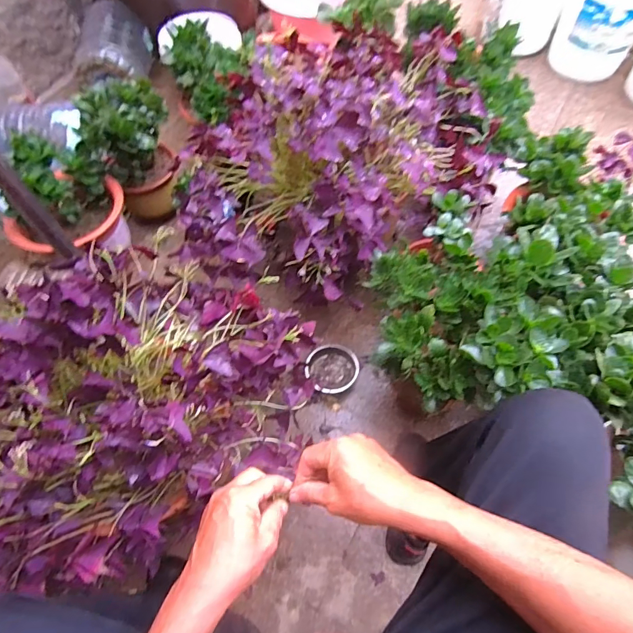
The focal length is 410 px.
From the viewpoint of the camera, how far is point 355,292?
117.0cm

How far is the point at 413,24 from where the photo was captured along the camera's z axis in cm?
127.4

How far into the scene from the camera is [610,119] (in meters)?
1.606

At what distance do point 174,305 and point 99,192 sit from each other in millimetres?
485

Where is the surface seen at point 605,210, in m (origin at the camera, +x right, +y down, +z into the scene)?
(0.592, -0.209, 0.855)

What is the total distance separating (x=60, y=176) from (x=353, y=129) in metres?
0.699

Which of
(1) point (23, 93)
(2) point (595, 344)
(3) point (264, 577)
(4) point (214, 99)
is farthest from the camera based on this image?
(1) point (23, 93)

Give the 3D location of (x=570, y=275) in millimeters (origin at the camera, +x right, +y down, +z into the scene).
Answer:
(455, -67, 734)

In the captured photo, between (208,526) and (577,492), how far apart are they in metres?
0.373

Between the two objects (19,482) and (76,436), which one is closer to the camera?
(19,482)

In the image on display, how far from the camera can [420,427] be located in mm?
943

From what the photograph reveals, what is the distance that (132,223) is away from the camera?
1303 millimetres

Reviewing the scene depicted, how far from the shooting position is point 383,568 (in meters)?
0.773

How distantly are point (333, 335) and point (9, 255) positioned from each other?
1060mm

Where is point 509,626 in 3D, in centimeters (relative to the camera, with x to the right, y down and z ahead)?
(19.3, 31.0, 36.6)

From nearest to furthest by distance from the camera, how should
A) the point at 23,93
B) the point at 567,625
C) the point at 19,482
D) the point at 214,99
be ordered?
the point at 567,625
the point at 19,482
the point at 214,99
the point at 23,93

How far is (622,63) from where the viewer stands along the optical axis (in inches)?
65.14

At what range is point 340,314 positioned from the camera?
1105 mm

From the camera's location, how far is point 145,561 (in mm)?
586

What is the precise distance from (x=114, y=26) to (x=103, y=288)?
4.220 feet

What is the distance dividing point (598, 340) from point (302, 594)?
0.725m

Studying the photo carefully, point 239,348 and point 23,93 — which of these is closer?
point 239,348

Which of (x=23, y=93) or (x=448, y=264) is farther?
(x=23, y=93)
